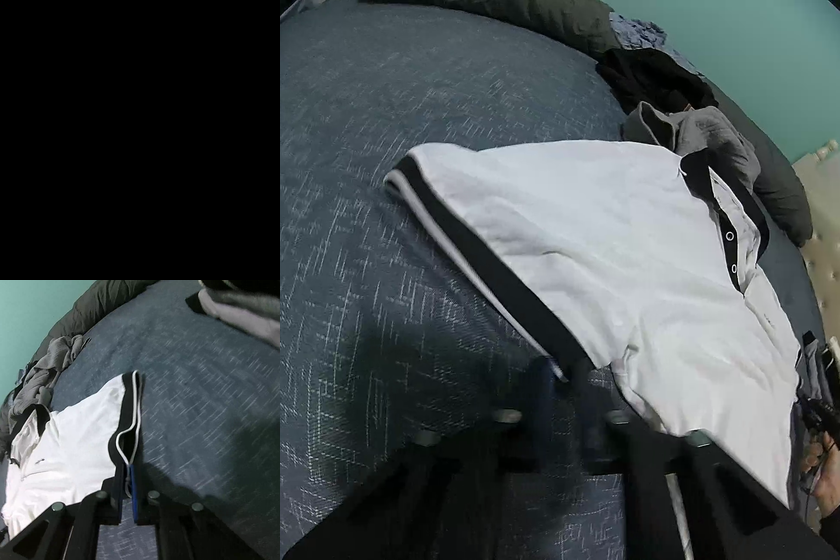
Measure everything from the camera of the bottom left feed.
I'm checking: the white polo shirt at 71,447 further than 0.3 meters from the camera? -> No
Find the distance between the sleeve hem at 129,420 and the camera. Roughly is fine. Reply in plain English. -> Seen from the camera, the sleeve hem at 129,420 lies at a depth of 15 centimeters.
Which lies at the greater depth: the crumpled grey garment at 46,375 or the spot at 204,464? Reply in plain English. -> Measured from the camera, the farther of the crumpled grey garment at 46,375 and the spot at 204,464 is the crumpled grey garment at 46,375.
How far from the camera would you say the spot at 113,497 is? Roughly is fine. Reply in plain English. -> The distance between the lens and the spot at 113,497 is 7 centimeters.
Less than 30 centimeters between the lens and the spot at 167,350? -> Yes
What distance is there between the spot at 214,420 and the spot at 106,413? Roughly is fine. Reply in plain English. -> The direct distance between the spot at 214,420 and the spot at 106,413 works out to 12 centimeters.
